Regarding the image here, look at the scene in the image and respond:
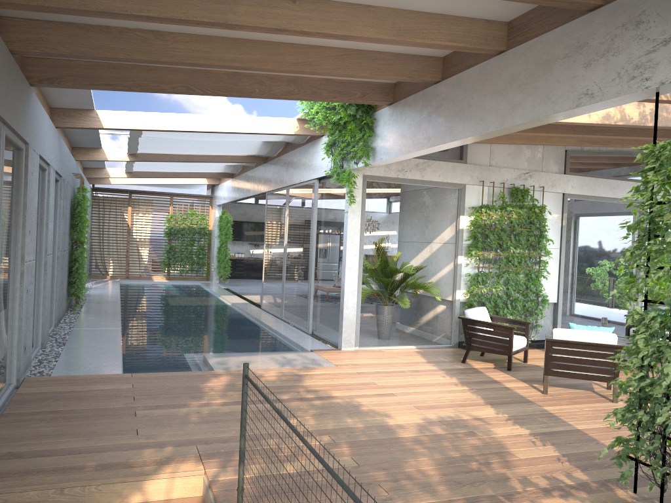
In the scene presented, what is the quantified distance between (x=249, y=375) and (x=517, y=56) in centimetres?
445

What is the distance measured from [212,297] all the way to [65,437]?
11.9 metres

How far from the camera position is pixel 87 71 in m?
6.15

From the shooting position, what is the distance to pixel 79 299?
11778mm

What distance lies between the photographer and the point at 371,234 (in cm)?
888

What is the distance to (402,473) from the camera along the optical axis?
411cm

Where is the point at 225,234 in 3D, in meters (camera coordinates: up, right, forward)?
(0.57, -3.65, 19.21)

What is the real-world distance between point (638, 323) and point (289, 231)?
8.38 meters

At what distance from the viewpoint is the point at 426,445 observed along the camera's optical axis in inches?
186

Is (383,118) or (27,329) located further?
(383,118)

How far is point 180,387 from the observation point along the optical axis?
615 cm

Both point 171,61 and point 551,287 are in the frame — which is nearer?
point 171,61

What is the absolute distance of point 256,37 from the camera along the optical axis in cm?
552

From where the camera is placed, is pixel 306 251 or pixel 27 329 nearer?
pixel 27 329

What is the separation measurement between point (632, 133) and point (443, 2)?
5.40 m

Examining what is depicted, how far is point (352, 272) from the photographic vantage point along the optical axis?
8.72 meters

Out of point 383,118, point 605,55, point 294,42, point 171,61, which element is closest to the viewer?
point 605,55

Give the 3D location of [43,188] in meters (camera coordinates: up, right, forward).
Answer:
(0.84, -3.88, 7.73)

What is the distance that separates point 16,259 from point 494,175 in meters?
7.03

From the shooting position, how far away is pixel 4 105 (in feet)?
15.1

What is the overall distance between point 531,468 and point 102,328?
761 cm

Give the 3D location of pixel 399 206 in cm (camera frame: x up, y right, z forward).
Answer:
(70, 99, 903)

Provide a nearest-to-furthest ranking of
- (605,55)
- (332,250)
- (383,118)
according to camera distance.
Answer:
(605,55)
(383,118)
(332,250)
